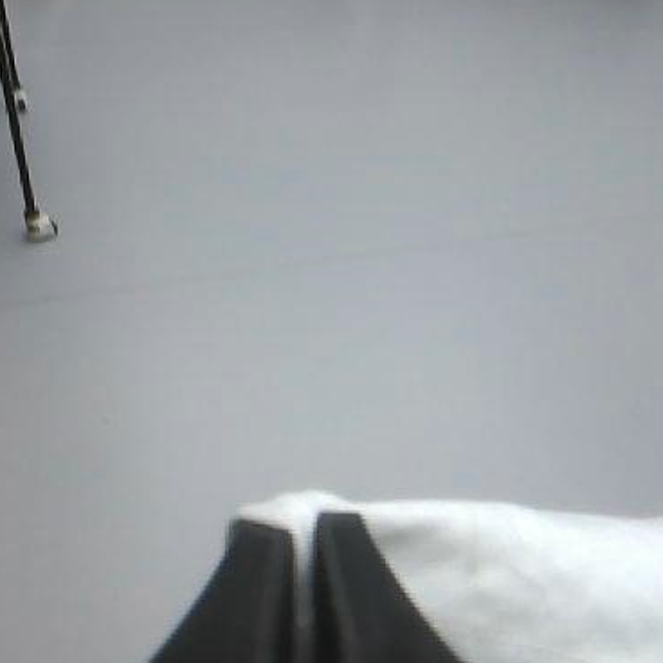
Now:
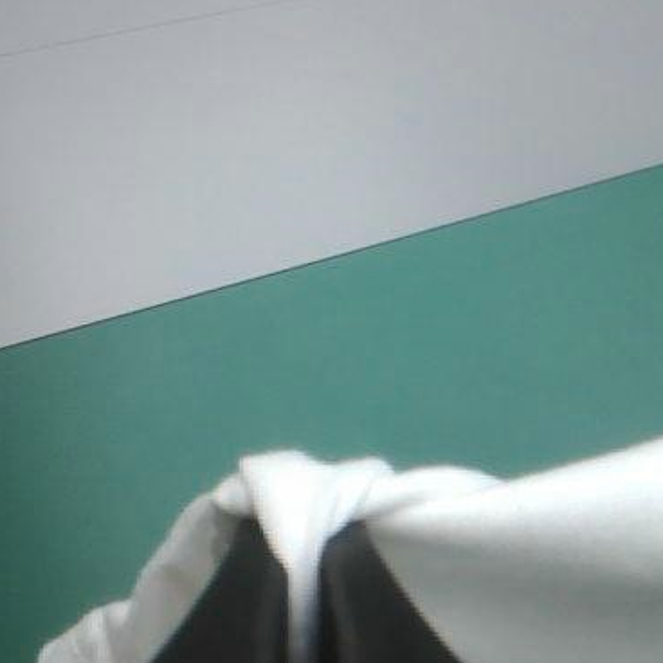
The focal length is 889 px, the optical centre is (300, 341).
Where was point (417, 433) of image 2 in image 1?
out of view
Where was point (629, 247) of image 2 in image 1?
out of view
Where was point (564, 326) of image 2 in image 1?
out of view
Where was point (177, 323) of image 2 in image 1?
out of view
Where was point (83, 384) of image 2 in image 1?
out of view
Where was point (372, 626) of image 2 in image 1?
on the gripper
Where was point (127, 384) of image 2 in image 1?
out of view
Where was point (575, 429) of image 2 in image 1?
out of view
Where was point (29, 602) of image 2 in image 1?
out of view
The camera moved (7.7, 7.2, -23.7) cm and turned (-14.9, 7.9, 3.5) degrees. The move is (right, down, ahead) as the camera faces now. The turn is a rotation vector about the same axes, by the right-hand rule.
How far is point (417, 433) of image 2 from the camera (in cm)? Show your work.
Match in image 1: out of view, so can't triangulate
Estimated depth ≈ 61.8 cm
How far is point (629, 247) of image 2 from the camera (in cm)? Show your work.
Match in image 1: out of view, so can't triangulate
Estimated depth ≈ 74.5 cm
